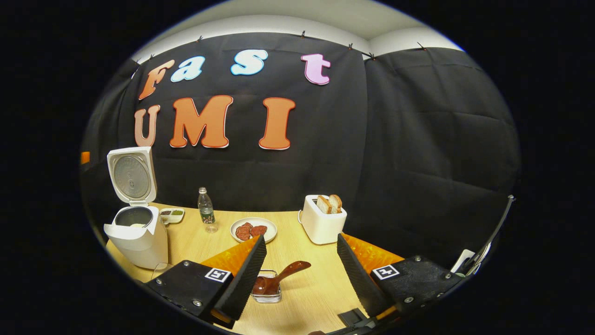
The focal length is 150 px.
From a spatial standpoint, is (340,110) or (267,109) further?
(340,110)

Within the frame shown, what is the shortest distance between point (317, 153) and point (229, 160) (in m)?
0.447

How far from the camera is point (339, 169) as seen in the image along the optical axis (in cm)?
82.0

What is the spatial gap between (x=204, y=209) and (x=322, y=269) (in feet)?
1.526

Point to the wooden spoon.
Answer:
[283,274]

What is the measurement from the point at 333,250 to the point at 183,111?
0.963 m

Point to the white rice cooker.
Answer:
[136, 237]

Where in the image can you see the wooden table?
(307, 298)

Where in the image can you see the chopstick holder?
[268,298]

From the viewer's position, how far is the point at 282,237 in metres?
0.503

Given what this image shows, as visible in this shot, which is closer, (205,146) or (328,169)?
(205,146)

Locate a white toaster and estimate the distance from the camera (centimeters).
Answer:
[321, 219], 43.2 centimeters

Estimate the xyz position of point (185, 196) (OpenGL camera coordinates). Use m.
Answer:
(-0.632, -0.161, -0.642)

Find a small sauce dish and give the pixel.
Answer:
[171, 214]

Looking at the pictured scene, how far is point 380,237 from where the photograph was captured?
0.627m

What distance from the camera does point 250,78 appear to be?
22.94 inches

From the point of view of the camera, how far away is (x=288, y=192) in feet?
2.547

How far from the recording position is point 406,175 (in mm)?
567

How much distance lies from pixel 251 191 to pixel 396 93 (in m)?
1.015

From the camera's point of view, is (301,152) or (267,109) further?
(301,152)

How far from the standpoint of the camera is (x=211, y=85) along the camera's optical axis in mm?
538

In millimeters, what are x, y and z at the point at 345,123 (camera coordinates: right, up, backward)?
(261, 304, -770)

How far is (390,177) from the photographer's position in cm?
64.8
